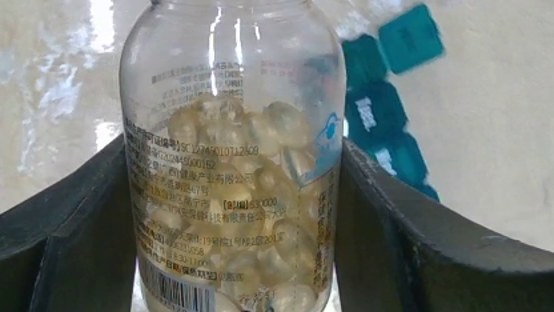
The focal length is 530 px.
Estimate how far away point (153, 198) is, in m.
0.110
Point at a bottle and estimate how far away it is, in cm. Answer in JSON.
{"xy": [233, 62], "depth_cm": 9.8}
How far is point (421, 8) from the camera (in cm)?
25.5
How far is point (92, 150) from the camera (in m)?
0.299
